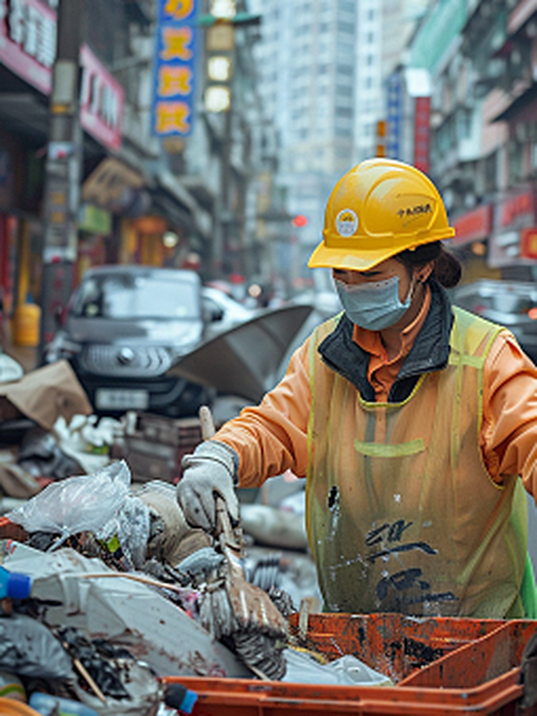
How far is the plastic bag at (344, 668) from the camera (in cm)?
206.4
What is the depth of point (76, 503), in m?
2.344
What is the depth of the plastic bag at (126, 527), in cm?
244.9
